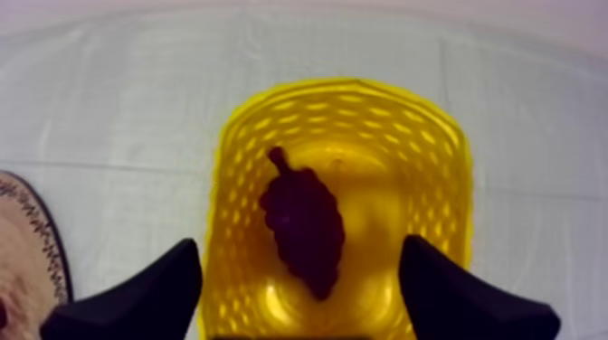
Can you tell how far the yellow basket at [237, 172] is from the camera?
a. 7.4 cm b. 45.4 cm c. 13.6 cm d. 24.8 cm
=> d. 24.8 cm
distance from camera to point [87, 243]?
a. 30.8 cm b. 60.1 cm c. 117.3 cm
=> a. 30.8 cm
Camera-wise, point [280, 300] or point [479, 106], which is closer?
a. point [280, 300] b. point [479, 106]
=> a. point [280, 300]
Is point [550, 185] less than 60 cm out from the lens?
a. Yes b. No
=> a. Yes
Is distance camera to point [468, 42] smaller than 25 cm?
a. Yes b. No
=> b. No
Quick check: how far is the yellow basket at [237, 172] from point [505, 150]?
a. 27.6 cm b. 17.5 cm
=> a. 27.6 cm
